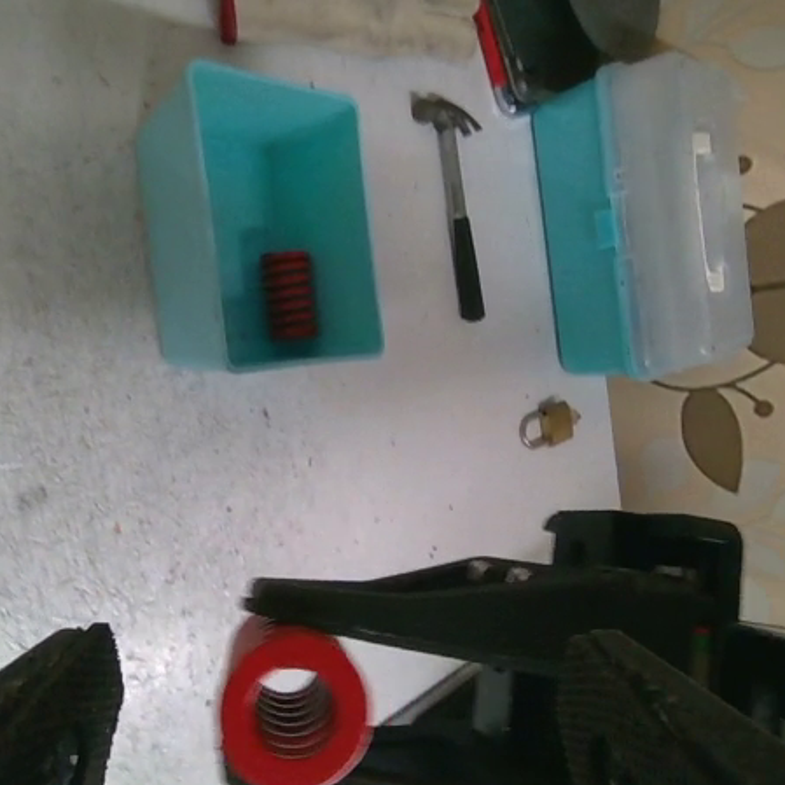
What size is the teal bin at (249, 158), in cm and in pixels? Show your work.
Physical size ≈ 16.2 cm
Opposite edges: (240, 72), (274, 366)
Size in pixels = sqrt((274 - 240)^2 + (366 - 72)^2) = 296 px
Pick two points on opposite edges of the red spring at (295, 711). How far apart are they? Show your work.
Physical size ≈ 2.9 cm
Opposite edges: (222, 697), (369, 726)
Size in pixels = sqrt((369 - 222)^2 + (726 - 697)^2) = 150 px
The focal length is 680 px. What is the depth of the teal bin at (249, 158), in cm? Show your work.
Depth = focal length * physical size / size in pixels = 680 * 16.2 / 296 = 37.2 cm
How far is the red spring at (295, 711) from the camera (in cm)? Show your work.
Depth = focal length * physical size / size in pixels = 680 * 2.9 / 150 = 13.1 cm
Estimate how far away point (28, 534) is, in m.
0.325
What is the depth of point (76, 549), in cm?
34.0
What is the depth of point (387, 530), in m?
0.486
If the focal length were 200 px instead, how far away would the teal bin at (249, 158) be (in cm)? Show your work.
Depth = focal length * physical size / size in pixels = 200 * 16.2 / 296 = 10.9 cm
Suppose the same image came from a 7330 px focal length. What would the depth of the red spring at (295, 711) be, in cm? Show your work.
Depth = focal length * physical size / size in pixels = 7330 * 2.9 / 150 = 141.7 cm
